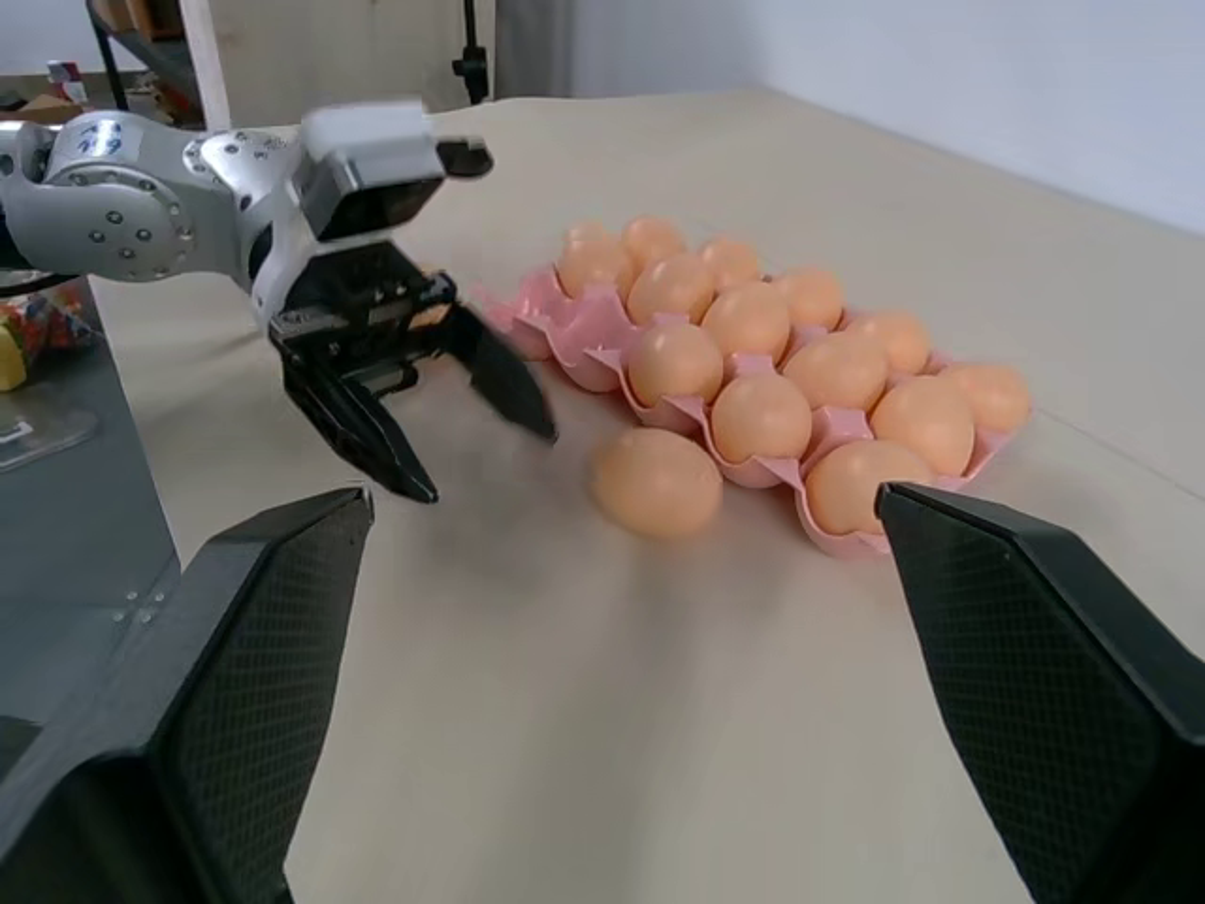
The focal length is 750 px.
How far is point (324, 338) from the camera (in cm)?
26.9
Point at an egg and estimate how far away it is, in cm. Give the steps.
Location: (654, 481)
Endpoints: (593, 476), (721, 492)
Apparent span = sqrt((721 - 593)**2 + (492 - 476)**2) = 129 px
Physical span ~ 5.2 cm
Distance from the camera = focal length * physical span / apparent span = 750 * 5.2 / 129 = 30.2 cm
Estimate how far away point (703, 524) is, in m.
0.30
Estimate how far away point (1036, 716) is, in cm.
6.8
